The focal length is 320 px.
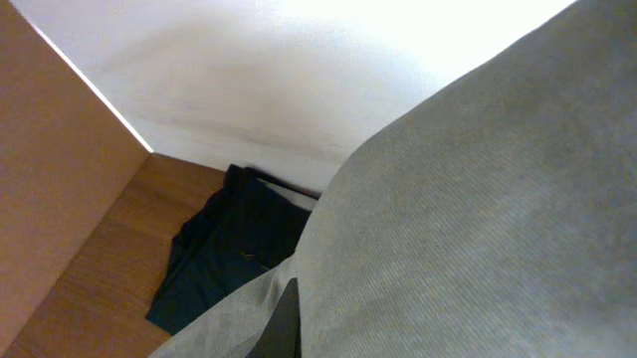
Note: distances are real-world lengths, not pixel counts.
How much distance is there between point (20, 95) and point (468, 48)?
53.9 centimetres

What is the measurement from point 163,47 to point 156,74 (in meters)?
0.059

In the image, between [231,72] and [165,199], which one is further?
[165,199]

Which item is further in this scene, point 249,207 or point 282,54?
point 249,207

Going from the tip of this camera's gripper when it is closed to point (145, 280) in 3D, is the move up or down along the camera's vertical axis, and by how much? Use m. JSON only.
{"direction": "down", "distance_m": 0.124}

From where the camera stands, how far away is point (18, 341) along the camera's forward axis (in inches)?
18.78

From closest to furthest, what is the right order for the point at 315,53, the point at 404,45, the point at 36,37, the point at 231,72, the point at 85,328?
the point at 404,45, the point at 315,53, the point at 231,72, the point at 36,37, the point at 85,328

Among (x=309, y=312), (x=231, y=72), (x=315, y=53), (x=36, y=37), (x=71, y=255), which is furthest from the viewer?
(x=71, y=255)

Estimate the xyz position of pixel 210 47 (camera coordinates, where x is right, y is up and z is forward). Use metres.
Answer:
(-0.115, 0.142, 0.341)

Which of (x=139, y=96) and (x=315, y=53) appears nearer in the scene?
(x=315, y=53)

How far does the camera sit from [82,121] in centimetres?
50.5

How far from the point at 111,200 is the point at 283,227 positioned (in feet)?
1.127

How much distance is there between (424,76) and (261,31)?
15.5 cm

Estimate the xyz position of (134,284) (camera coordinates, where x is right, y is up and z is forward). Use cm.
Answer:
(-28.9, -16.3, 50.2)

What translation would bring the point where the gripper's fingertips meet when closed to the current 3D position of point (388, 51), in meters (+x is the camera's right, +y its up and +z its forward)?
(0.059, 0.143, 0.176)

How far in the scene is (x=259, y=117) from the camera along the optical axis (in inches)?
16.42

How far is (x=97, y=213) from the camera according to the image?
56.5 cm

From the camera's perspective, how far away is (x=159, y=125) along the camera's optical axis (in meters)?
0.538

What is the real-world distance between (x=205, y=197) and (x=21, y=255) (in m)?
0.267

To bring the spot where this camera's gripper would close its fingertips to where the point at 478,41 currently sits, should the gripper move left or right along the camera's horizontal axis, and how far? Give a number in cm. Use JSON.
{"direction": "right", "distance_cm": 11.8}

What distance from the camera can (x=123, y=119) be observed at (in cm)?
56.5

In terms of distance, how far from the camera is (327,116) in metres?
0.368

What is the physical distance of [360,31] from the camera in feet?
0.869

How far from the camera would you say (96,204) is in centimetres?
55.9

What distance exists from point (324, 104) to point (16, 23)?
0.407m

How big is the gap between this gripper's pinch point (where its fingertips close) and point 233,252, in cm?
41.4

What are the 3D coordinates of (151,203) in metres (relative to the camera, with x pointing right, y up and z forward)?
(-0.302, -0.041, 0.579)
